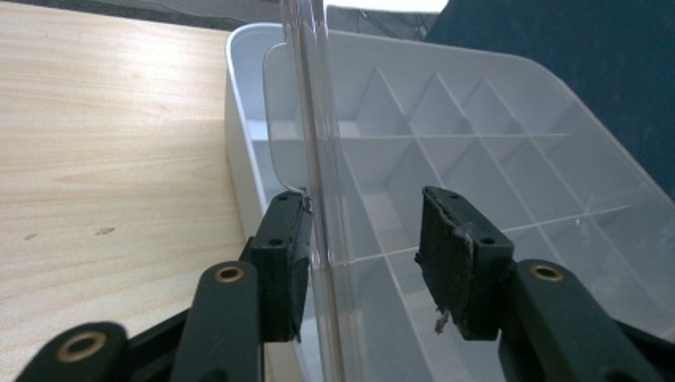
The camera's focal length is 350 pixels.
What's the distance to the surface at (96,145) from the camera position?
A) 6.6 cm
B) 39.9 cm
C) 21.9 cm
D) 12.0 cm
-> C
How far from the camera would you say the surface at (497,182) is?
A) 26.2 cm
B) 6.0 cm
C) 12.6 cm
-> A
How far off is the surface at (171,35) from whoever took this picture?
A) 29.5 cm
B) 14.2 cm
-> A
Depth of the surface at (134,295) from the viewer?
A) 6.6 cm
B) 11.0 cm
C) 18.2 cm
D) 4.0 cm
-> C
